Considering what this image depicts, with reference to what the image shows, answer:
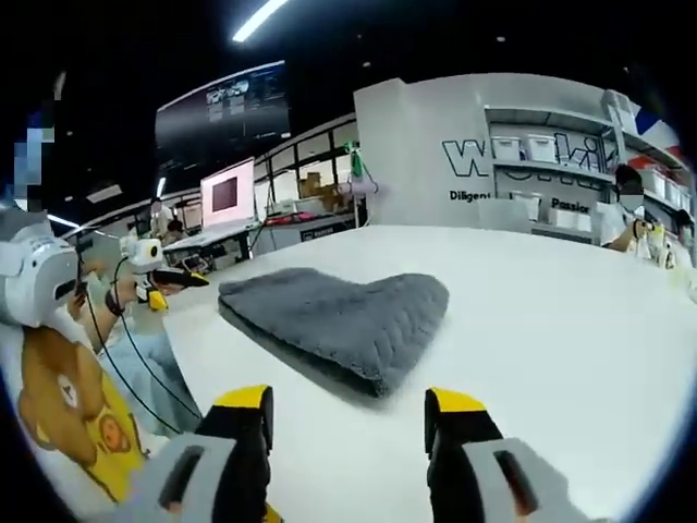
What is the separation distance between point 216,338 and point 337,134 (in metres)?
4.214

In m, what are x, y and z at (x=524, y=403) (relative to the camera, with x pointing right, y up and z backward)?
(0.150, -0.107, -0.133)

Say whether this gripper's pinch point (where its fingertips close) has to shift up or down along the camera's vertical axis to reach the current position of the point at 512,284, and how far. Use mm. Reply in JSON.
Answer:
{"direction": "up", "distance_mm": 45}

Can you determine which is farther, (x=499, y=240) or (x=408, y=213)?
(x=408, y=213)

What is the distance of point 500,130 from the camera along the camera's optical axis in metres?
1.716

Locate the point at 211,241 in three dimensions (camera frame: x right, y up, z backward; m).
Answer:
(-0.405, 0.112, -0.579)

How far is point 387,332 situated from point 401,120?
305.1 centimetres

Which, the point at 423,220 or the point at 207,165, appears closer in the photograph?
the point at 207,165

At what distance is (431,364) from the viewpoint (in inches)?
8.38

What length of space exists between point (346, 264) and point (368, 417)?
46.2 cm

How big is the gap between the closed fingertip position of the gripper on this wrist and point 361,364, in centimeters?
4.5

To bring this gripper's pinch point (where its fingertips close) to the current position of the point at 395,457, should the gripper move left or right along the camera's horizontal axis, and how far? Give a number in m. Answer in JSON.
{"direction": "right", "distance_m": 0.020}

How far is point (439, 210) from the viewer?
2594mm

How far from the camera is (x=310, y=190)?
2.947 metres

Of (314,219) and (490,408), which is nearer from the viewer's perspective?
(490,408)

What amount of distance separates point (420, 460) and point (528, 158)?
7.681 feet

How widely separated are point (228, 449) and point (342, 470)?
4.23 inches

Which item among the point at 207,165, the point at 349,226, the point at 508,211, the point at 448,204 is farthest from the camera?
the point at 349,226

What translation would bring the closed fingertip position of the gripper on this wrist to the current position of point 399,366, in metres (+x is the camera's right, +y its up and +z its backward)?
(0.031, -0.019, -0.057)

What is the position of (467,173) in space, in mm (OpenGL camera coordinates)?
(1372, 1238, -2229)

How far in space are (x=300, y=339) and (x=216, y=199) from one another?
0.841 metres

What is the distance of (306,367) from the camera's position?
0.756 ft

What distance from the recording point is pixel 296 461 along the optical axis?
0.407ft

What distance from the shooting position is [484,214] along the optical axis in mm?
1262

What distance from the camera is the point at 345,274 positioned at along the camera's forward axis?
0.520 metres

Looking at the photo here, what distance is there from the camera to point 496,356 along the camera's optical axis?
200mm

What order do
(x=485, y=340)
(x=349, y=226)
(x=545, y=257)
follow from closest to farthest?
(x=485, y=340), (x=545, y=257), (x=349, y=226)
